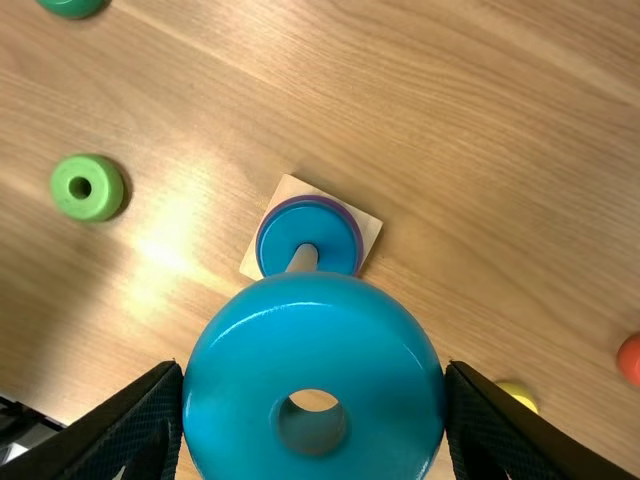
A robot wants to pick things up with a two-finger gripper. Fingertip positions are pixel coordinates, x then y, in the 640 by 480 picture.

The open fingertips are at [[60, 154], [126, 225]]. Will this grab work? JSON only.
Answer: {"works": true}

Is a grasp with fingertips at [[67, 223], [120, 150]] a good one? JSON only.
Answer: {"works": true}

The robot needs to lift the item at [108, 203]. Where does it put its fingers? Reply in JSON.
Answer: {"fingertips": [[92, 142], [96, 233]]}

